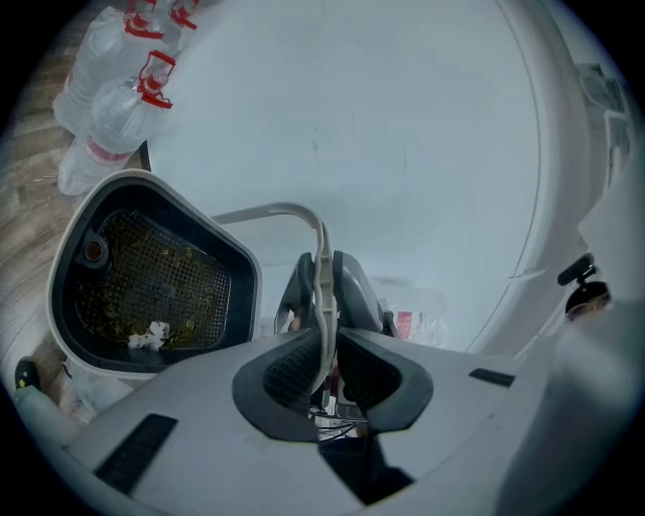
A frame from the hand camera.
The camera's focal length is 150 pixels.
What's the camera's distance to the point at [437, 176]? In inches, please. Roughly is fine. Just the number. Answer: 17
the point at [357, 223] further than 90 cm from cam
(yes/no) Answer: no
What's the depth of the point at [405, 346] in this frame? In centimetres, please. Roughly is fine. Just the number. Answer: 7
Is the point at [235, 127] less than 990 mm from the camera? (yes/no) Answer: yes
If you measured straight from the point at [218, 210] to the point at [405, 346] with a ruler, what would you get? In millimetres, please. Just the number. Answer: 717
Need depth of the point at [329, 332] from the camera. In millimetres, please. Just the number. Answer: 106
